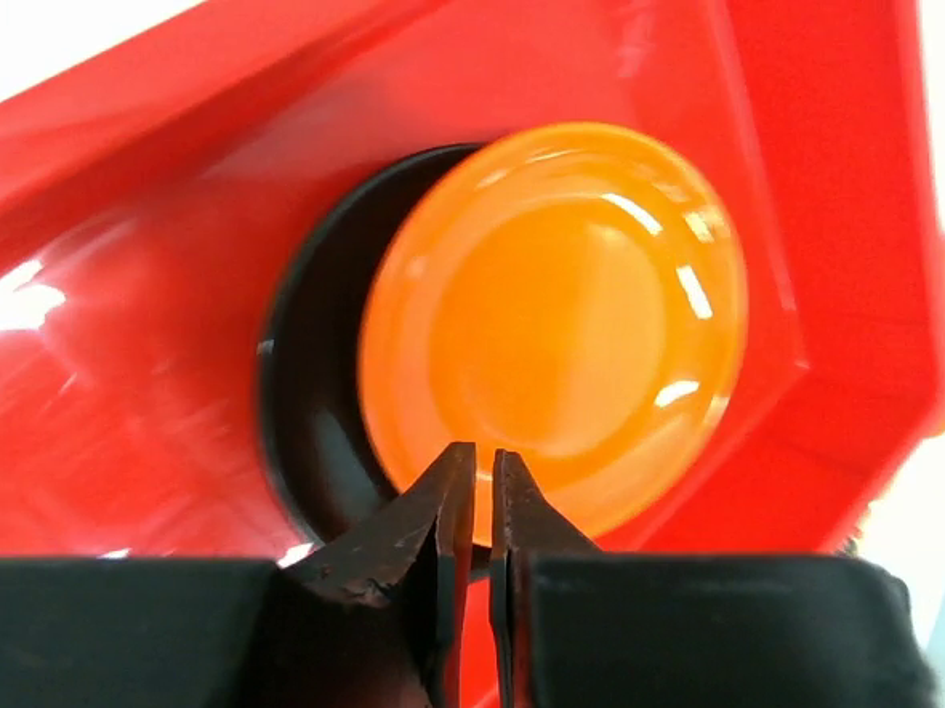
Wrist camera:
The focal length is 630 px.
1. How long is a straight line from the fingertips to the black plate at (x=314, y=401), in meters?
The distance from the fingertips to the black plate at (x=314, y=401) is 0.066m.
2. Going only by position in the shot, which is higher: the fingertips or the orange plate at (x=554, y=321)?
In the shot, the orange plate at (x=554, y=321) appears higher than the fingertips.
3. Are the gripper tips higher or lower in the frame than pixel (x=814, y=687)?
The gripper tips are higher in the frame.
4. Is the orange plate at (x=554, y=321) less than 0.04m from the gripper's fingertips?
nope
